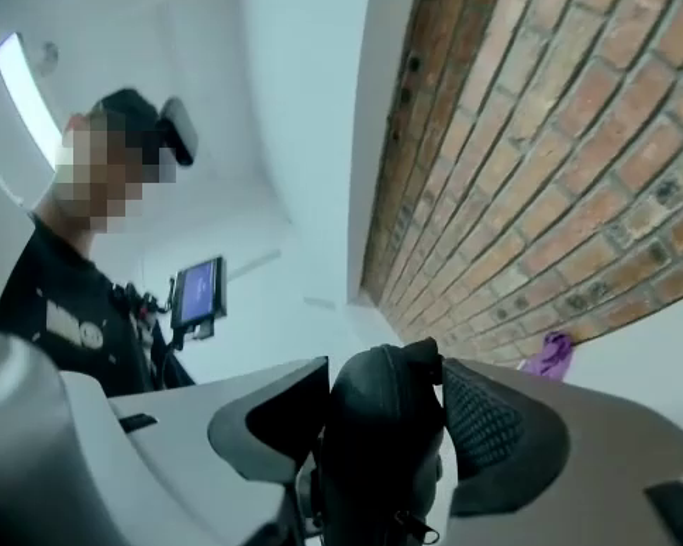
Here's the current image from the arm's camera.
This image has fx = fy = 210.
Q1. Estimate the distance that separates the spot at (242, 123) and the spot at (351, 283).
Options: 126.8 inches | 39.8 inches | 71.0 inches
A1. 71.0 inches

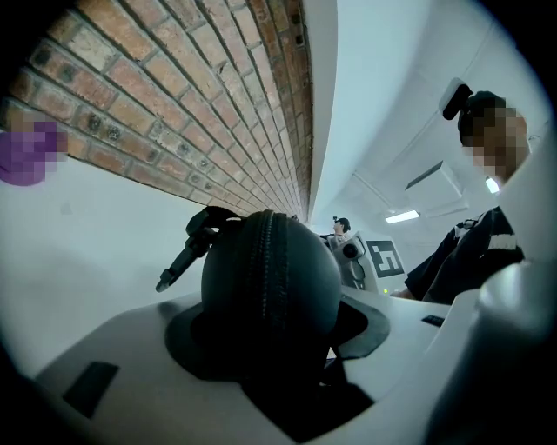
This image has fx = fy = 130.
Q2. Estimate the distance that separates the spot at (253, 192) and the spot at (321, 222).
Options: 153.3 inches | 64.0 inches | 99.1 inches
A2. 153.3 inches

